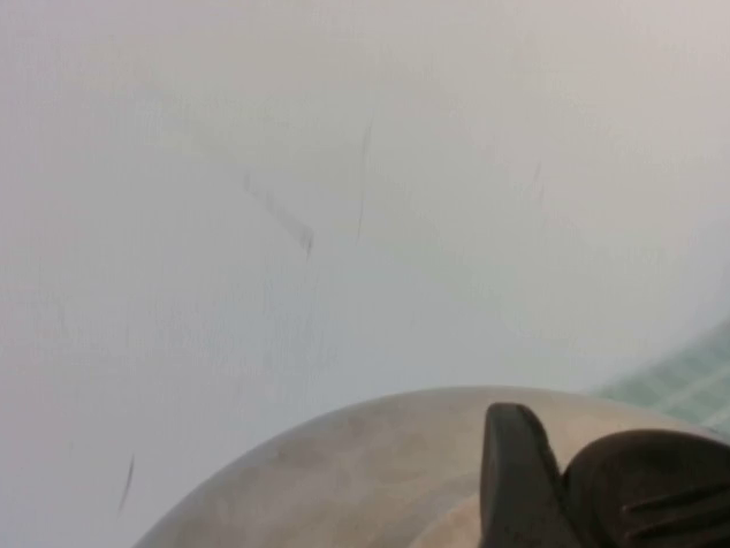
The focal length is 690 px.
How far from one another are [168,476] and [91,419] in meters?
0.065

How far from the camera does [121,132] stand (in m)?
0.330

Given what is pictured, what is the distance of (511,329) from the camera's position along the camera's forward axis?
22.73 inches

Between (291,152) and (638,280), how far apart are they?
421mm

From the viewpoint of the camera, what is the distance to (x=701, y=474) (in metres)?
0.119

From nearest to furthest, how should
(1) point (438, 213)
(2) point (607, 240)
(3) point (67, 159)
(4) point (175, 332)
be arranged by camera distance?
(3) point (67, 159), (4) point (175, 332), (1) point (438, 213), (2) point (607, 240)

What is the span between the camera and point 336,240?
43.3cm

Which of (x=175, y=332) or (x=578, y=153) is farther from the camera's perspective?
(x=578, y=153)

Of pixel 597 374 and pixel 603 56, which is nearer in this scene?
pixel 603 56

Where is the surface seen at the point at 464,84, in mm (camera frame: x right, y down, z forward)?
(65, -123, 455)

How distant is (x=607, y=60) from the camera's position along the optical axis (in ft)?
1.725

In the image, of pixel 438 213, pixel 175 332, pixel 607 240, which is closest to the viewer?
pixel 175 332

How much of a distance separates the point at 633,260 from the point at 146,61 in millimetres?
493

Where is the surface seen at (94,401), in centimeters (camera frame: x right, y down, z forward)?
(-14.1, 6.7, 36.5)

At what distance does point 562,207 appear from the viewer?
563mm

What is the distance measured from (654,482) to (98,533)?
0.353 meters

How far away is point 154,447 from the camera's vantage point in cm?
39.5

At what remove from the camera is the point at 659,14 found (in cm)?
53.0

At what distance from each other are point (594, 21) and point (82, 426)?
428mm

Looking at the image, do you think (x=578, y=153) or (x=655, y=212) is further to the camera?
(x=655, y=212)

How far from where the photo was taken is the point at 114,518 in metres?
0.392

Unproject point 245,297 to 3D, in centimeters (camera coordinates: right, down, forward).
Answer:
(-6.9, 1.4, 40.3)

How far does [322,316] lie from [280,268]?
0.050m
